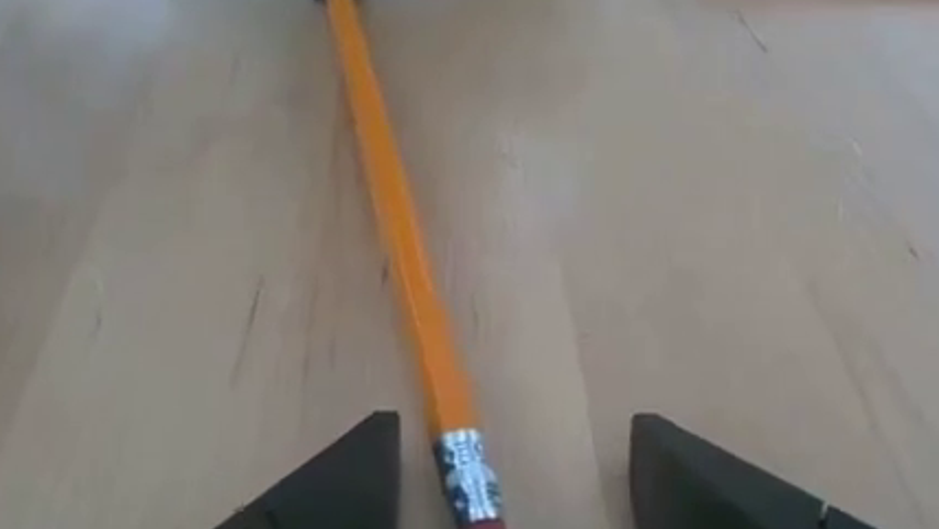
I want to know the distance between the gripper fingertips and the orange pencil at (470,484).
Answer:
10 mm
